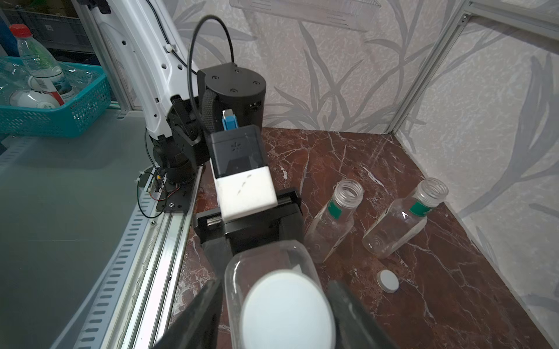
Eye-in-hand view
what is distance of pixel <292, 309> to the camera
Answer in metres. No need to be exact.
0.08m.
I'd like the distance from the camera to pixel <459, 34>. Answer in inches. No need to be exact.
23in.
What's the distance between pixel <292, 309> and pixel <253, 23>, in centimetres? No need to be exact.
68cm.
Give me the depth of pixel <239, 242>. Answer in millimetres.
178mm.
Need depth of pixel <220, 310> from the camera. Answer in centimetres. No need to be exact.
9cm.
